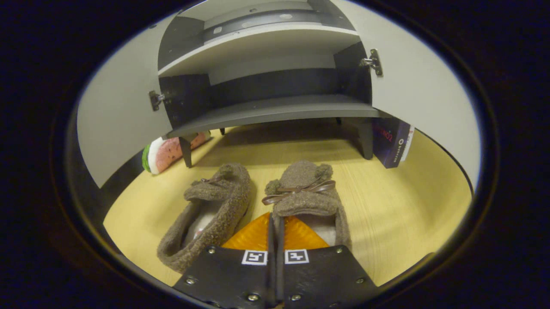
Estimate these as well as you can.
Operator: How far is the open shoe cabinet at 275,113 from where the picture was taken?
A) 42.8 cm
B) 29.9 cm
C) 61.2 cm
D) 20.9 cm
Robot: D) 20.9 cm
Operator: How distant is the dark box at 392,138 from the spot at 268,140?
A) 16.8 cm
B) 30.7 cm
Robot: B) 30.7 cm
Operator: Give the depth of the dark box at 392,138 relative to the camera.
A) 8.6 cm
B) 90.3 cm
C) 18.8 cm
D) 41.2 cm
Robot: C) 18.8 cm
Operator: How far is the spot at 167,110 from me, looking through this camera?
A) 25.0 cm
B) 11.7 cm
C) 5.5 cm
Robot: A) 25.0 cm
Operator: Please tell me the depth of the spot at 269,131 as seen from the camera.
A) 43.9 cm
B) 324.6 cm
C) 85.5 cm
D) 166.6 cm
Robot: A) 43.9 cm
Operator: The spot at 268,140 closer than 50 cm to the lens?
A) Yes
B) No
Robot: A) Yes
